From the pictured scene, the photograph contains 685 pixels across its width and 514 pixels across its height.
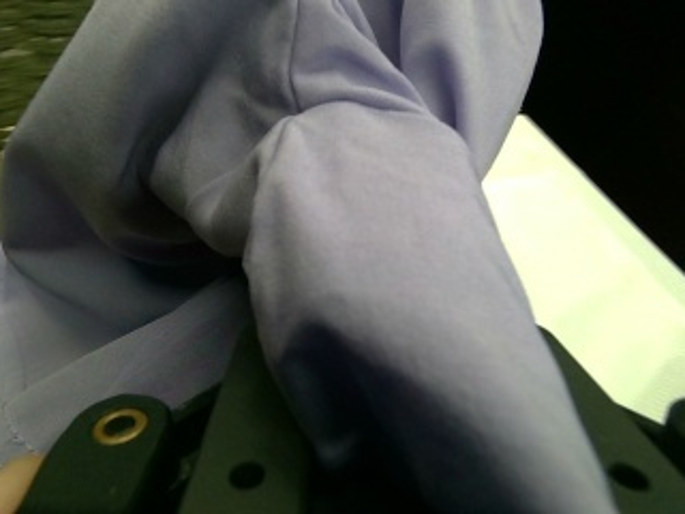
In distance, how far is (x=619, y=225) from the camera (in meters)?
0.52

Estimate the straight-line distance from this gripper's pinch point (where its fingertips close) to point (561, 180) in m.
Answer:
0.49

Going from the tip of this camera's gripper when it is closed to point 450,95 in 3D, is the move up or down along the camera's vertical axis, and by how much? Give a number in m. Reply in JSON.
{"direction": "up", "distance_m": 0.036}

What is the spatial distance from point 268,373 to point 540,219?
1.462ft

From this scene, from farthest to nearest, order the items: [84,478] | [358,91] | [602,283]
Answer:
1. [602,283]
2. [358,91]
3. [84,478]

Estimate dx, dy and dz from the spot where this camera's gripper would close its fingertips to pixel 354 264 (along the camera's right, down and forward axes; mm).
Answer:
(-3, -1, -47)

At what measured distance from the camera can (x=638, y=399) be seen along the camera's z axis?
0.37m

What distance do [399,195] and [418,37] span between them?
43mm

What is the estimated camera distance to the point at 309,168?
0.08 m

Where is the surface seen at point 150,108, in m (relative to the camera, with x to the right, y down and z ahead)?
(-0.043, -0.033, 0.101)

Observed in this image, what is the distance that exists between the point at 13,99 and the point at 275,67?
0.821ft

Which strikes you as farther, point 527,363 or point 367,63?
point 367,63

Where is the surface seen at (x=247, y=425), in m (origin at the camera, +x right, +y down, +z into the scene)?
(-0.013, 0.023, 0.064)

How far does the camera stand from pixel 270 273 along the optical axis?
0.07 metres

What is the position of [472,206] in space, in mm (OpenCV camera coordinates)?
(21, -8, 76)

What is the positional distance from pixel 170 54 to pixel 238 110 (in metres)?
0.02

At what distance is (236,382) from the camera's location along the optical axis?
7.3cm

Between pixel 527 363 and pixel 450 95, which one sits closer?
pixel 527 363

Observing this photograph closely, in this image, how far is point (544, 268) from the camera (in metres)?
0.42

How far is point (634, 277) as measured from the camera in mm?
471

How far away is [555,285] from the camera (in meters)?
0.41

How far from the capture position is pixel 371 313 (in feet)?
0.20

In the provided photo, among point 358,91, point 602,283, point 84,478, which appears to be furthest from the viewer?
point 602,283

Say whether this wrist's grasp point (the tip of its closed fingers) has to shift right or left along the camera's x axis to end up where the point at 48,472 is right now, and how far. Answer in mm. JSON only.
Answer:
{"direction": "left", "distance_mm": 42}

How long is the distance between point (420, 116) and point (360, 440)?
5.8cm
